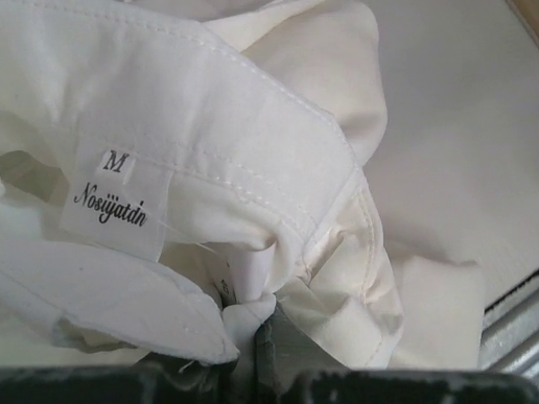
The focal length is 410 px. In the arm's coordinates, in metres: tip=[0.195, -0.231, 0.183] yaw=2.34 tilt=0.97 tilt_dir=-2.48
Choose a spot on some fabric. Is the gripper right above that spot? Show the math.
Fabric: pixel (224, 147)
Spot straight below the gripper: (210, 284)
Gap right in the image ≈ -0.010 m (measured parallel to the ground, though from here the point appears right of the landing spot)
Gap up in the image ≈ 0.039 m
Image right, in the arm's axes = (cos(yaw), sin(yaw)) = (cos(2.34), sin(2.34)) = (-0.696, 0.718)
Image up, in the arm's axes = (-sin(yaw), cos(yaw)) = (-0.718, -0.696)
Move = gap right · image right + gap up · image up = -0.010 · (-0.696, 0.718) + 0.039 · (-0.718, -0.696) = (-0.021, -0.034) m
Goal = tip + move = (0.195, -0.231) + (-0.021, -0.034) = (0.174, -0.265) m
Distance to move = √((-0.021)² + (-0.034)²) = 0.040 m
Lined up (within 0.02 m)? 0.040 ≥ 0.02, so no
